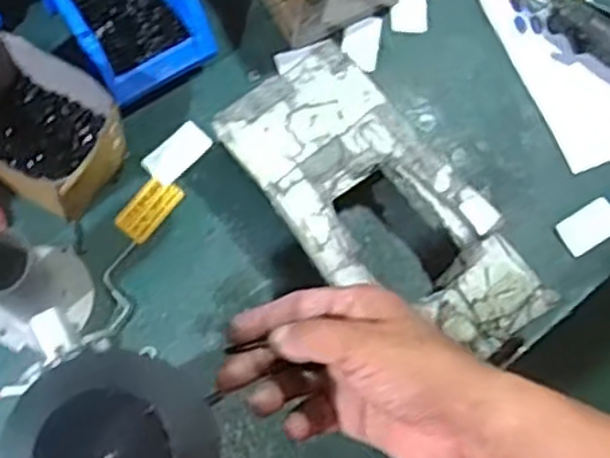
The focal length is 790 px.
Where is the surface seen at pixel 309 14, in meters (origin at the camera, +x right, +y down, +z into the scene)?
(0.004, -0.205, 0.747)

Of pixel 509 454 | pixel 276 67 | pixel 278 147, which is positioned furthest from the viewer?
pixel 276 67

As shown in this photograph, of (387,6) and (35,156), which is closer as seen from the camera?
(35,156)

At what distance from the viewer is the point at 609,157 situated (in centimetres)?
82.4

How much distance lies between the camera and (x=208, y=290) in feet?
2.412

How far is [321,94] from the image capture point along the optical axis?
2.378ft

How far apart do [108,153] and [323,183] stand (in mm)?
196

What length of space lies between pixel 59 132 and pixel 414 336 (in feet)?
1.516

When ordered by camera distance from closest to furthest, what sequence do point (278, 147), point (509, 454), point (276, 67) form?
point (509, 454)
point (278, 147)
point (276, 67)

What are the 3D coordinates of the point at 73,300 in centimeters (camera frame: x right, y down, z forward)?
(-20.5, 6.3, 68.6)

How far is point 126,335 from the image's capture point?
2.322 feet

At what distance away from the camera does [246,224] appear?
0.754 metres

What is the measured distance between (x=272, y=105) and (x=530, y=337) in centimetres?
32.2

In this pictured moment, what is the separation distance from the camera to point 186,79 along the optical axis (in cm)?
79.6

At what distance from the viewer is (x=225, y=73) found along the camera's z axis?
796 mm

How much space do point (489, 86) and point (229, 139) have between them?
0.973 ft

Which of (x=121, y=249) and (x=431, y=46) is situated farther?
(x=431, y=46)

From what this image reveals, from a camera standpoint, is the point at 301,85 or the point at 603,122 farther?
the point at 603,122

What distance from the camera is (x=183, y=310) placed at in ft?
2.385

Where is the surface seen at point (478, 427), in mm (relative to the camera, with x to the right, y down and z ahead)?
(87, 100, 408)

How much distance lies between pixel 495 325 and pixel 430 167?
15.1 cm

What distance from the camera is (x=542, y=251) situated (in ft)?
2.561

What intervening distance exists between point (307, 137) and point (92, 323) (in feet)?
0.836
